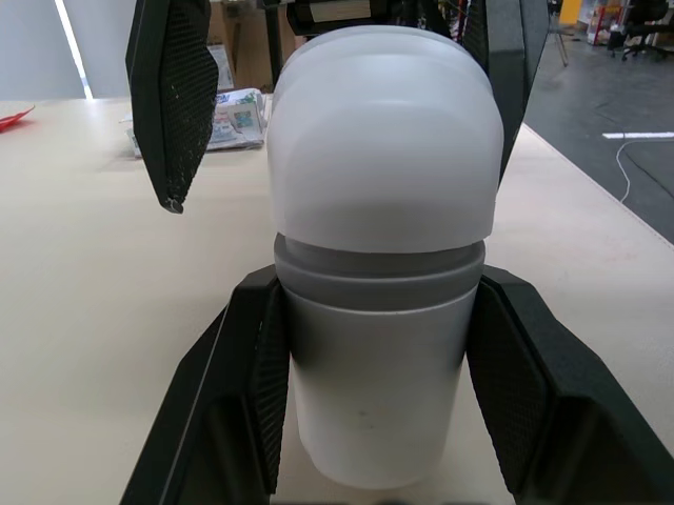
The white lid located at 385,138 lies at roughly 6.2 cm from the camera.
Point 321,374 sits 8.3 cm from the camera.
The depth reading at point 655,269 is 20.0 cm.
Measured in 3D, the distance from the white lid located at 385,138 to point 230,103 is 35.3 cm.
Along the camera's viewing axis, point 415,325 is 7.2 cm out.
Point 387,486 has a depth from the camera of 9.4 cm.
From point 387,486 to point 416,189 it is 7.0 cm.
